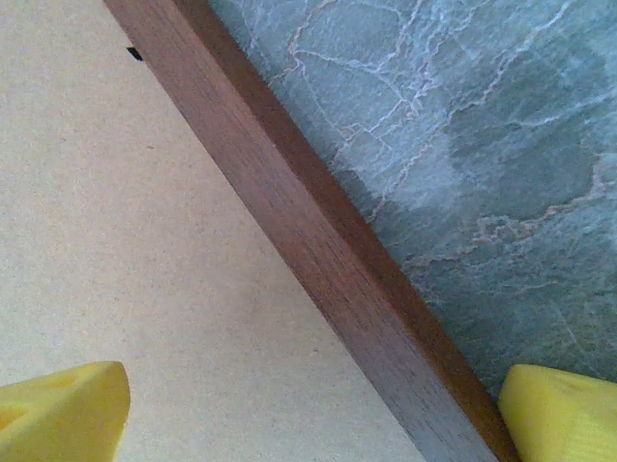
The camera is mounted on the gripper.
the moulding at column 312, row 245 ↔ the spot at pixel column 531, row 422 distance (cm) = 5.8
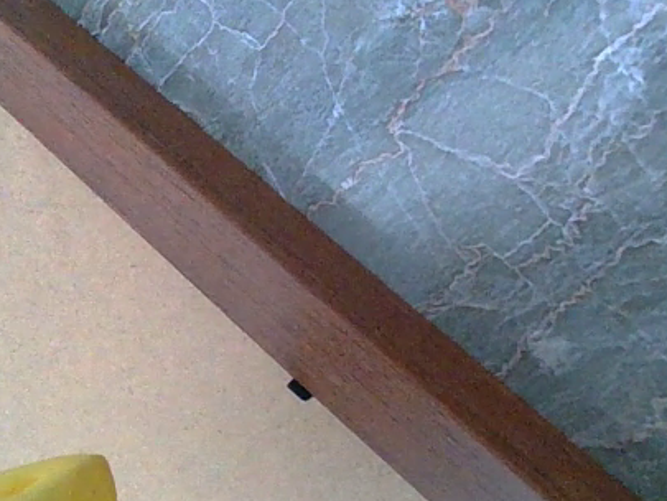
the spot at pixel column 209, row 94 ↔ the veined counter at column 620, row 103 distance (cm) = 7.2
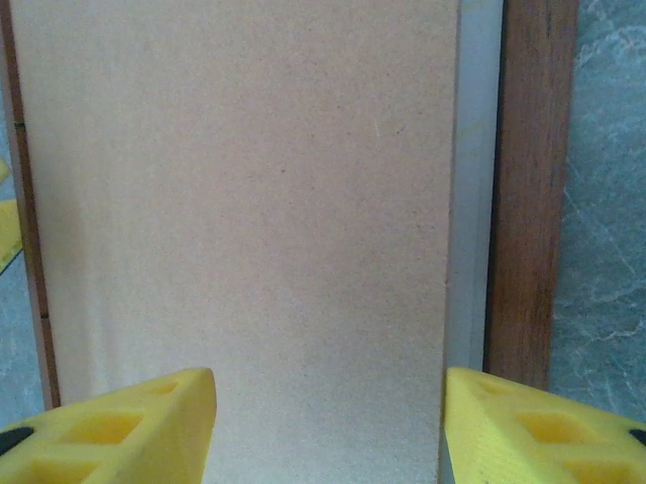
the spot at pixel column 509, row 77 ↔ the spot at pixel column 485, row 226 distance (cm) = 4.4
